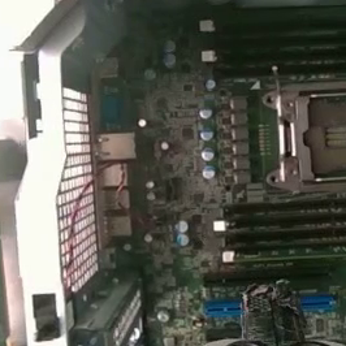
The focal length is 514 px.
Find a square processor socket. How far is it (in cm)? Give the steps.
Position in the image: (336, 137)
Opposite edges: (336, 82), (339, 190)
Apparent size = √((339 − 336)² + (190 − 82)²) = 108 px
Physical size ≈ 7.5 cm
Distance from the camera = focal length × physical size ÷ apparent size = 514 × 7.5 ÷ 108 = 35.7 cm
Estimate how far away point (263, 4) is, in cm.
35.0
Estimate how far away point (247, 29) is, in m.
0.353
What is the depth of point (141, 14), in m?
0.338
